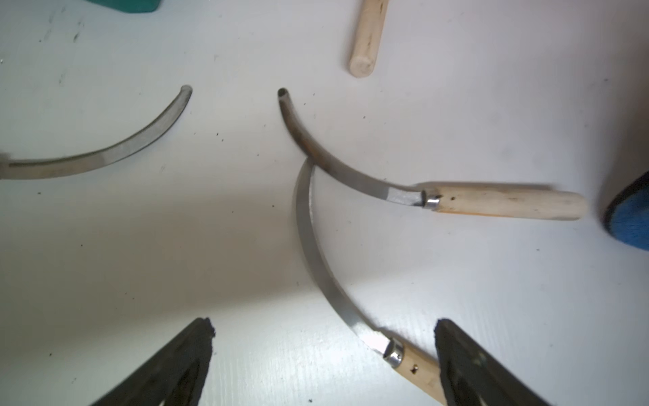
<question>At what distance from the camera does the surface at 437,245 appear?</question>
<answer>That's 20.1cm.</answer>
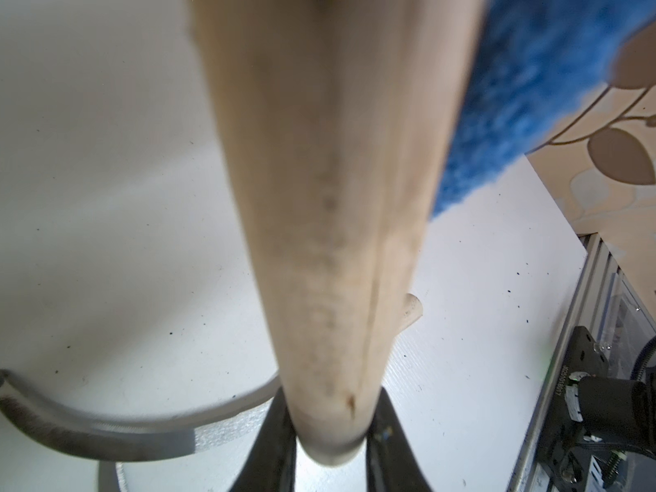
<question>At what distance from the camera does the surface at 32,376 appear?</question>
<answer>That's 15.2cm.</answer>
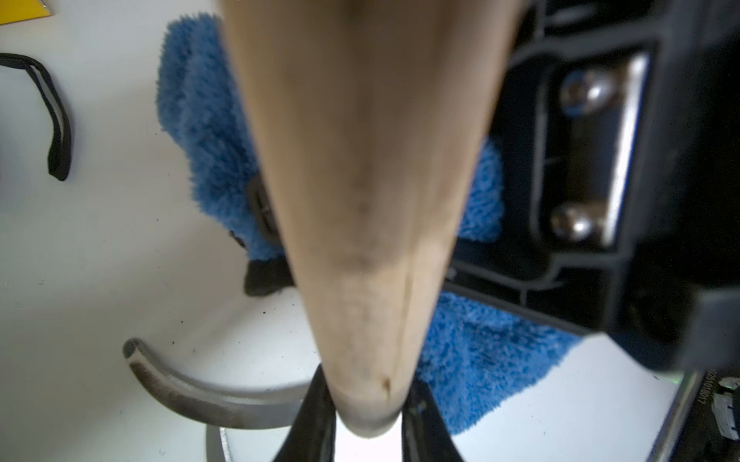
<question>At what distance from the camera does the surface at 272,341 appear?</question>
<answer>That's 18.3cm.</answer>
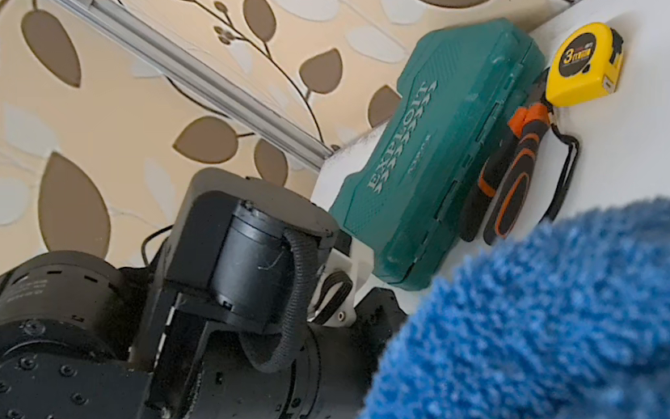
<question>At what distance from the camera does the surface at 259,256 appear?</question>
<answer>That's 26.2cm.</answer>
